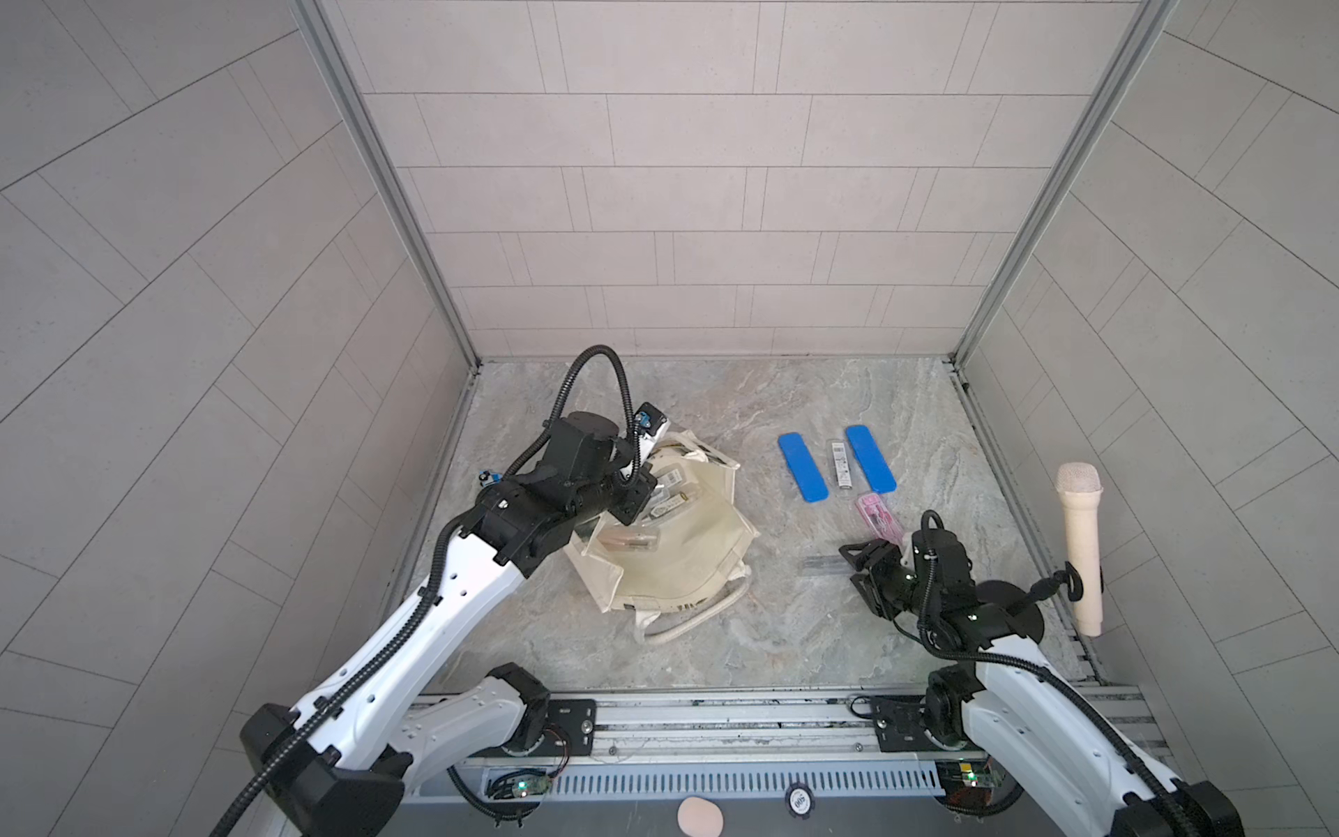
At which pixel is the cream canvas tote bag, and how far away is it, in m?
(682, 565), 0.832 m
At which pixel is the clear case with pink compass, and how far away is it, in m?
(614, 539), 0.882 m
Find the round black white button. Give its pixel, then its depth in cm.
(798, 798), 68.0 cm
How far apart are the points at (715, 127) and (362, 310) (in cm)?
66.9
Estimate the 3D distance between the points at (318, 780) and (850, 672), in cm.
67.8
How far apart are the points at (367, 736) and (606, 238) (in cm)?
84.6
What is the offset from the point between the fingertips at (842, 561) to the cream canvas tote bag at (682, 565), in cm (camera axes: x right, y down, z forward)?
-26.4, 0.0, -1.9
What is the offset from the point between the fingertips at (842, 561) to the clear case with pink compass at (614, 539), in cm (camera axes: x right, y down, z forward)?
-38.2, -2.8, 3.2
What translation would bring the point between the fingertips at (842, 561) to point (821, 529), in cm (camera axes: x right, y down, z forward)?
-1.3, -3.2, 8.8
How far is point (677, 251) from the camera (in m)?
1.03
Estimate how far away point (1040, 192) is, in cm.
93.1
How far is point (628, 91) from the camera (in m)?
0.81
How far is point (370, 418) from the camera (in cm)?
88.5
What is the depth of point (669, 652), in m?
0.80
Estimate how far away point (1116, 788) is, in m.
0.43
